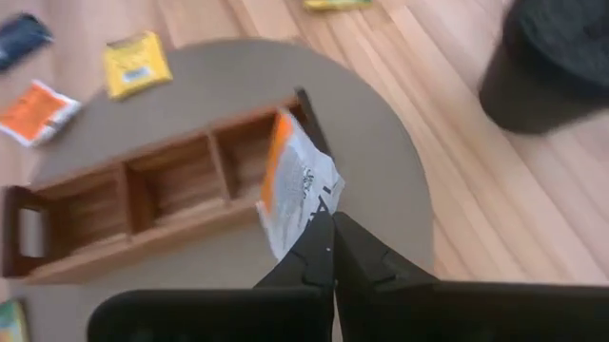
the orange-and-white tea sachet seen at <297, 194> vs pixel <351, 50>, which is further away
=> For the orange-and-white tea sachet seen at <297, 194> versus pixel <351, 50>, the deeper object is pixel <351, 50>.
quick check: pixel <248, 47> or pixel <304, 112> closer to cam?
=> Of pixel <248, 47> and pixel <304, 112>, the camera is closer to pixel <304, 112>.
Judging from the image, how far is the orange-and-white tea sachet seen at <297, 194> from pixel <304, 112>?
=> Straight-line distance, the orange-and-white tea sachet seen at <297, 194> to pixel <304, 112>: 0.131 m.
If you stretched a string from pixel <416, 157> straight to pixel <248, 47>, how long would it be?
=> The distance from pixel <416, 157> to pixel <248, 47> is 0.209 m.
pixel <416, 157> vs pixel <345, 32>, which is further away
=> In terms of distance to the camera, between pixel <416, 157> and pixel <345, 32> the larger belongs to pixel <345, 32>.
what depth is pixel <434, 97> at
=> Measured from the camera, pixel <434, 97> is 0.296 m away.
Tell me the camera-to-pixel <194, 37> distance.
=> Measured from the camera, pixel <194, 37> is 0.345 m away.
